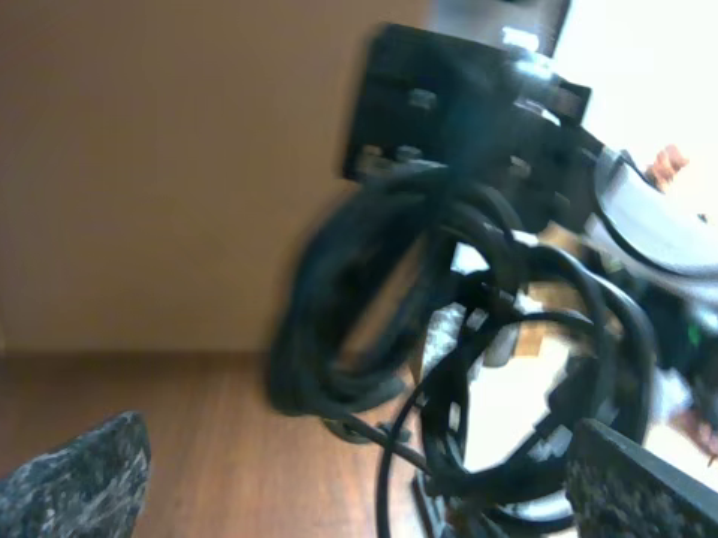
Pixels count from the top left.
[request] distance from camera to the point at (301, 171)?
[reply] about 89.0 centimeters
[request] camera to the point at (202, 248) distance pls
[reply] about 92.1 centimeters
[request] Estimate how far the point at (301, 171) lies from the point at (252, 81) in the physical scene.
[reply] about 17.2 centimeters
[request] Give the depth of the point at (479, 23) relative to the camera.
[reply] about 25.6 centimeters
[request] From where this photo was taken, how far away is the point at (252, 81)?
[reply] about 82.6 centimeters
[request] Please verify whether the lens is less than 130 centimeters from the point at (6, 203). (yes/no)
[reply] yes
